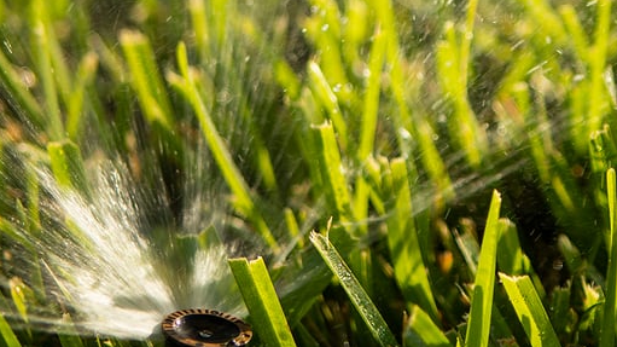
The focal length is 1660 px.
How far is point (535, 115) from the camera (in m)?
0.67
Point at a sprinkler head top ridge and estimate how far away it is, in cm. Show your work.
Location: (208, 330)
Endpoints: (162, 324), (251, 337)
Size in the image = √((251 - 162)² + (337 - 324)²) = 90 px
Actual size ≈ 2.7 cm
Depth = focal length × actual size / size in the image = 1660 × 2.7 / 90 = 49.8 cm
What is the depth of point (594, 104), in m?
0.65
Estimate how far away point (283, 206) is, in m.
0.64
